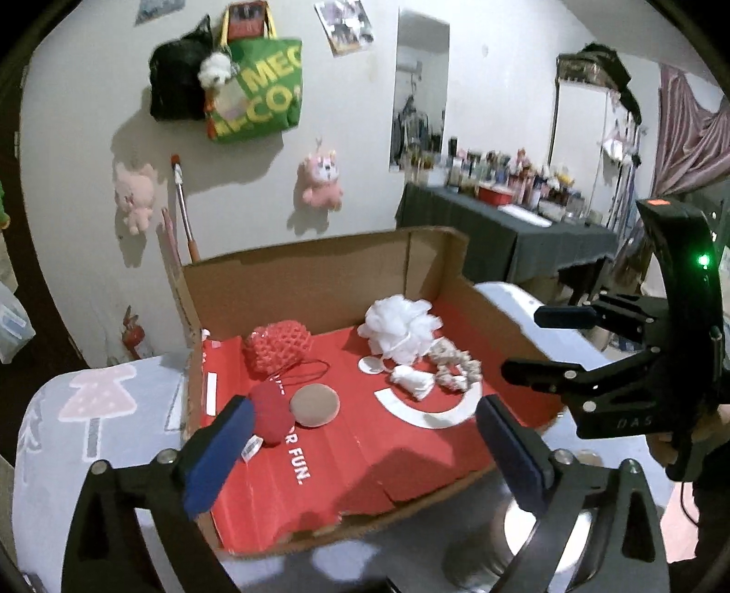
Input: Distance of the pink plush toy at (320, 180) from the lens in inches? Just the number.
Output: 40.4
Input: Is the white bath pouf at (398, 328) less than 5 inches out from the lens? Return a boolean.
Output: false
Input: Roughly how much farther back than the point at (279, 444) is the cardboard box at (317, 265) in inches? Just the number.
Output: 3.6
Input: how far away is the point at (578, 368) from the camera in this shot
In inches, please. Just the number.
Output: 4.7
